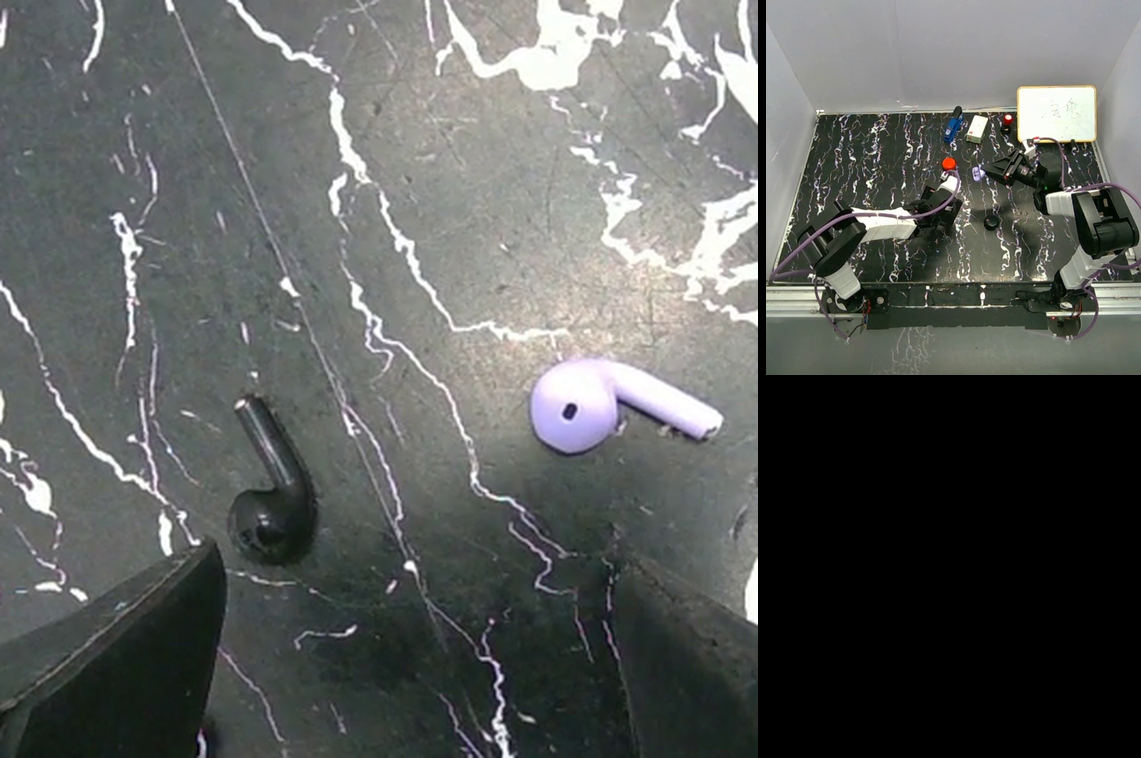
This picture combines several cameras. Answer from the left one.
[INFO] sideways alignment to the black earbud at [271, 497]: Left: 1 in
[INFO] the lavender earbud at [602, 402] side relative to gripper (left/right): Right
